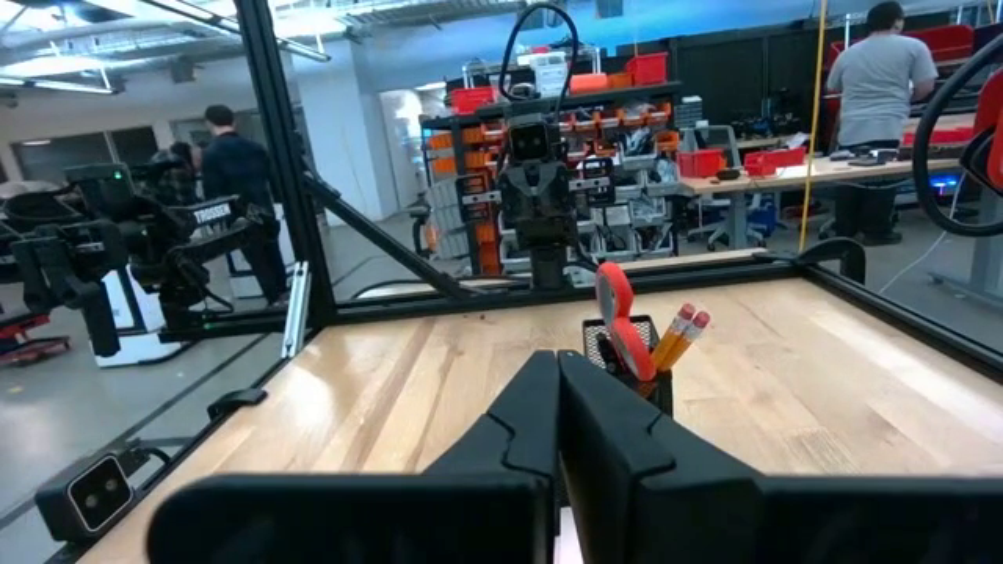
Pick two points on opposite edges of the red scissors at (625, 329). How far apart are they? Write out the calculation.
Real span ≈ 7.0 cm
Edge pixels: (605, 264), (640, 379)
Span in pixels = sqrt((640 - 605)^2 + (379 - 264)^2) = 120 px
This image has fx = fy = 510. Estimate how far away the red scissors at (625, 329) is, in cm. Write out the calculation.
Distance = focal length * real span / span in pixels = 510 * 7.0 / 120 = 29.8 cm
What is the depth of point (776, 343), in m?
0.53
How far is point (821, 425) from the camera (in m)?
0.39
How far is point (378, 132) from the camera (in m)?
4.60
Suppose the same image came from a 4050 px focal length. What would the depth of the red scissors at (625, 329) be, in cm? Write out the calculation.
Distance = focal length * real span / span in pixels = 4050 * 7.0 / 120 = 236.2 cm
